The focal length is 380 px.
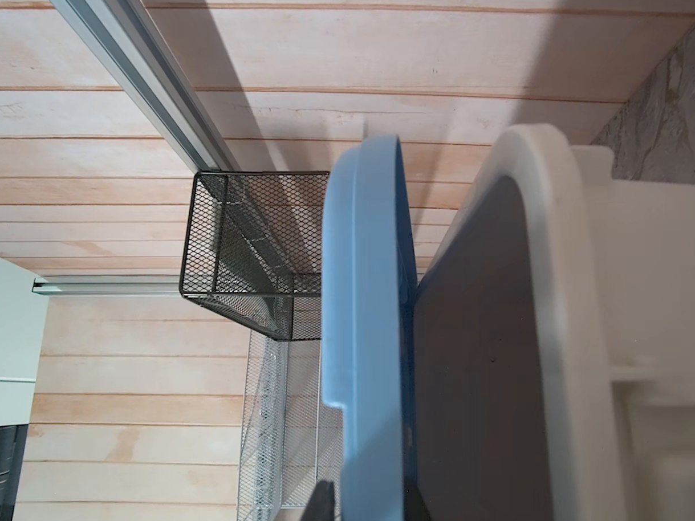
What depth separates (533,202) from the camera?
0.293 feet

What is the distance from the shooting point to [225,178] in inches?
14.28

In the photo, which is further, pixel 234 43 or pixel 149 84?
pixel 234 43

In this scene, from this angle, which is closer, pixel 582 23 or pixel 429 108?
pixel 582 23

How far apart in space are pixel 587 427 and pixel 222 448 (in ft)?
2.624

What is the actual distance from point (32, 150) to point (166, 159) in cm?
14.4

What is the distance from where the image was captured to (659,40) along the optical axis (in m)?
0.264

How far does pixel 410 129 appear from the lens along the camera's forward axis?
37.4 centimetres

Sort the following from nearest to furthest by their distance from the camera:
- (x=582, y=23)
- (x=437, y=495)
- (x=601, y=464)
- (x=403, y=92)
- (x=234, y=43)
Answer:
(x=601, y=464) → (x=437, y=495) → (x=582, y=23) → (x=234, y=43) → (x=403, y=92)

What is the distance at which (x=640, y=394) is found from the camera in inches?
2.91

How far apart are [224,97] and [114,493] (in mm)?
763

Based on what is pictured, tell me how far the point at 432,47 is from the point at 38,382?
3.144 feet

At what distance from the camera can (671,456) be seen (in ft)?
0.227

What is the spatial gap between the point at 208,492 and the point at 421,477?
2.108 ft

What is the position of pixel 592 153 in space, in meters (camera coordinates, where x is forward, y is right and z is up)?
(0.098, 0.064, 0.026)

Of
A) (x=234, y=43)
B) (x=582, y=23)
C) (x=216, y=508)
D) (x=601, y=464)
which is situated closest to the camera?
(x=601, y=464)

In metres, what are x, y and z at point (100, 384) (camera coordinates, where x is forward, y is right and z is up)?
(0.797, -0.508, -0.241)

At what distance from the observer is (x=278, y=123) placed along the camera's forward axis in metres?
0.383

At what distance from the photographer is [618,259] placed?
0.293 ft

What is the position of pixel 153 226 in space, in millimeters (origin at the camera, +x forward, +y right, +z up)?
(613, -302, 49)

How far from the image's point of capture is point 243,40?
0.969 feet

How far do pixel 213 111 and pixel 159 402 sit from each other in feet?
2.054

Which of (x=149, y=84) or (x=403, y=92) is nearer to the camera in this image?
(x=149, y=84)
